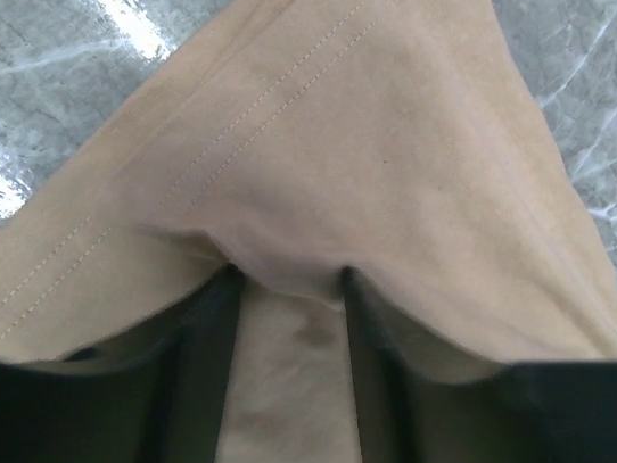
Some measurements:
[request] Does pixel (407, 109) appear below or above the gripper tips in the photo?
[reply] above
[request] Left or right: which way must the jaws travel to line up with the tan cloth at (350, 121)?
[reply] right
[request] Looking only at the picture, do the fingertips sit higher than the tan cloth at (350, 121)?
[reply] no
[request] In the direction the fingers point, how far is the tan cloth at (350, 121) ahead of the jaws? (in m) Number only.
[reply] 0.036
